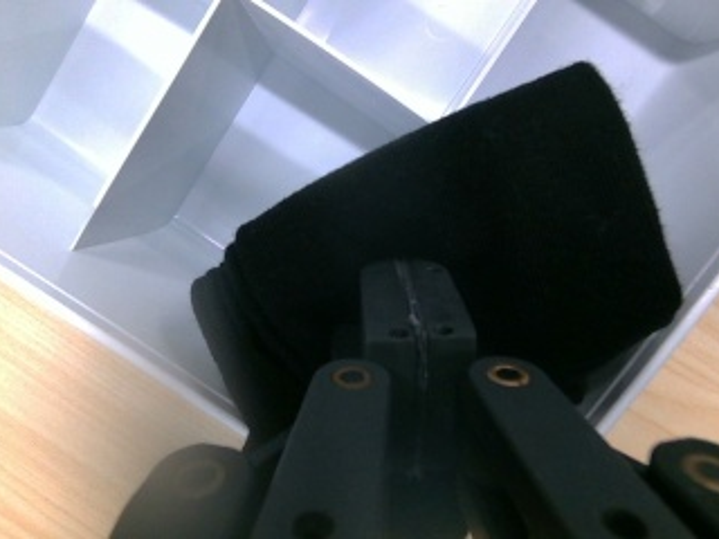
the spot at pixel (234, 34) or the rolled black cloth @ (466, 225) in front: the rolled black cloth @ (466, 225)
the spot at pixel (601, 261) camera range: 8.8 cm
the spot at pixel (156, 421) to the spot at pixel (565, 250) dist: 16.5 cm
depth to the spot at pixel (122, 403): 18.8 cm
